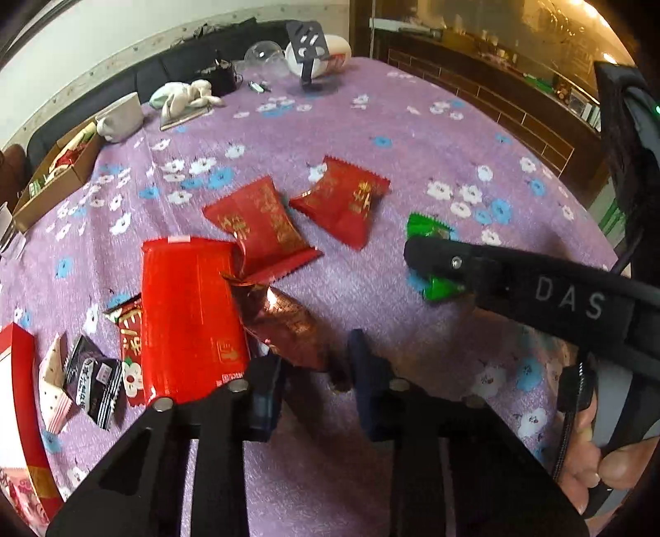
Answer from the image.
(1) Which is closer to the camera if you compare the point at (484, 201) and the long red packet seen at (190, 318)?
Solution: the long red packet seen at (190, 318)
(2) Please tell me whether the toppled white bottle seen at (336, 56) or the purple floral tablecloth seen at (371, 132) is farther from the camera.
Solution: That would be the toppled white bottle.
(3) Find the distance between the shiny dark red-brown snack packet seen at (285, 322) and the camera.
Solution: Roughly 0.104 m from the viewpoint.
